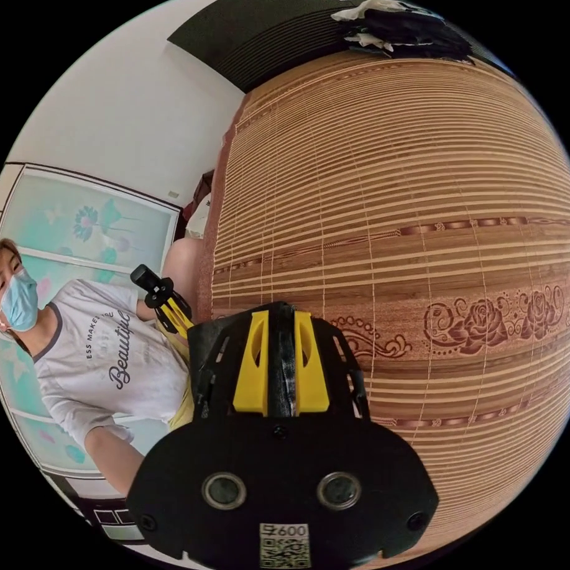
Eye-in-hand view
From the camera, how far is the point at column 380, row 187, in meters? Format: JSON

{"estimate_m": 0.208}

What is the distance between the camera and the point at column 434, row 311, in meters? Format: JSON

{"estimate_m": 0.155}

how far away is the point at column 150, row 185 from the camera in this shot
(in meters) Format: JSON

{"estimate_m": 1.510}

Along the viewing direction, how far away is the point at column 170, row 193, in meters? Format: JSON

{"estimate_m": 1.742}

